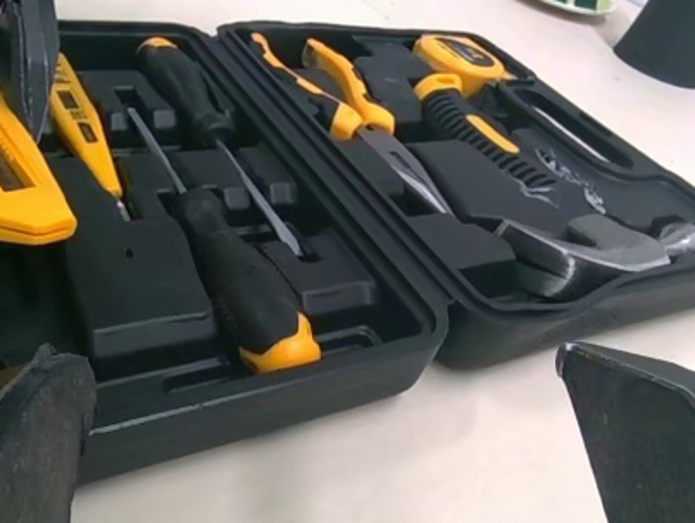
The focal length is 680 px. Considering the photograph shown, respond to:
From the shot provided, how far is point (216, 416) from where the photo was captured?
17.2 centimetres

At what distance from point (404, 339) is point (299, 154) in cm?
10.5

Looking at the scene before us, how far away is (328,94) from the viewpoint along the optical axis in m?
0.329

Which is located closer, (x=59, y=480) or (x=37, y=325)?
(x=59, y=480)

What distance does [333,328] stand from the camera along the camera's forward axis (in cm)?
22.7

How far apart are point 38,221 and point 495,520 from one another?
0.503 feet

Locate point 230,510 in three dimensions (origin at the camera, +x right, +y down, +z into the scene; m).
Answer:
(-0.031, 0.065, 0.175)

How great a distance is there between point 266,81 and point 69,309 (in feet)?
0.543

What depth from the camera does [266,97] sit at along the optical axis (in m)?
0.309

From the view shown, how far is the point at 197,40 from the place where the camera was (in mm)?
340

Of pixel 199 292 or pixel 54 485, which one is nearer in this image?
pixel 54 485

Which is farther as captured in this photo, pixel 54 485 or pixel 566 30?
pixel 566 30

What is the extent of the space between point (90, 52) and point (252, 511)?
0.782ft

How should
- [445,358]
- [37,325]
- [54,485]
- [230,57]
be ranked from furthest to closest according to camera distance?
[230,57] > [445,358] > [37,325] > [54,485]

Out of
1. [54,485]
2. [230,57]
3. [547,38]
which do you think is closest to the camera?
[54,485]

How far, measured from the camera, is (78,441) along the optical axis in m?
0.090

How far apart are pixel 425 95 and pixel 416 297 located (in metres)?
0.168

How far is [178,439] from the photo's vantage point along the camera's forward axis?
0.169 meters

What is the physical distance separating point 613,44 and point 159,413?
24.06 inches

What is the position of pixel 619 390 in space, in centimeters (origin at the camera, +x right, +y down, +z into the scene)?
(3.4, 1.6, 8.9)

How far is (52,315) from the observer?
0.198 m

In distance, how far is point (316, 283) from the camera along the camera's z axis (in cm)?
22.9

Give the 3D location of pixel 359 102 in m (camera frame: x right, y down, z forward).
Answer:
(0.005, -0.076, 0.333)
